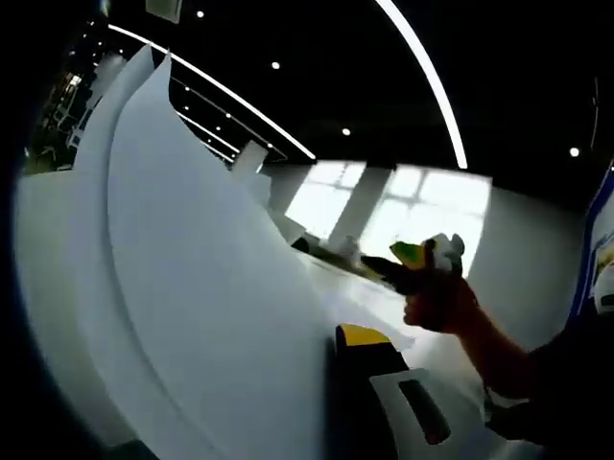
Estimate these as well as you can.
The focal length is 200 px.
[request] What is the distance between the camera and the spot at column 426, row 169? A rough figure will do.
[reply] 288cm.
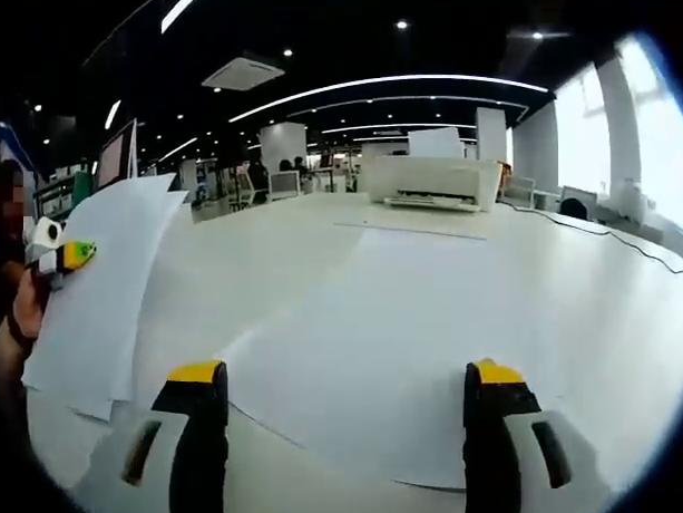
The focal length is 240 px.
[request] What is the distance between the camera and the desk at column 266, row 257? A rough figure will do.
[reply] 31cm.
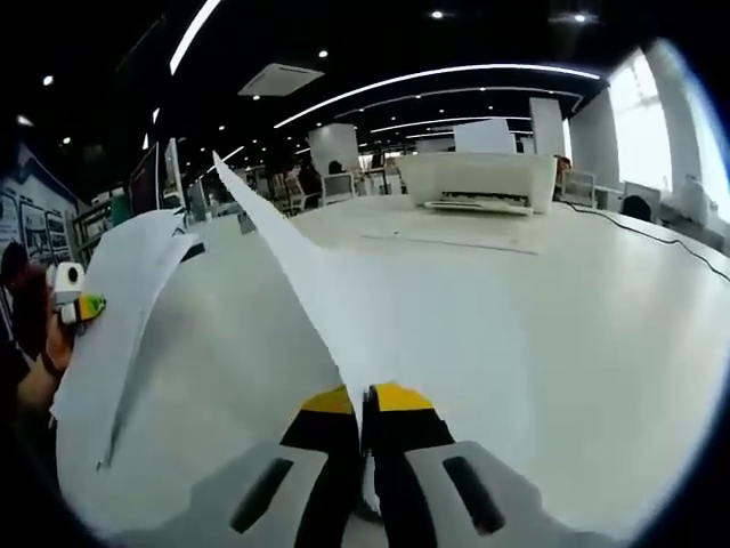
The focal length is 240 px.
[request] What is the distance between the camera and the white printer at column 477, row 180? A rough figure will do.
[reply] 54cm.
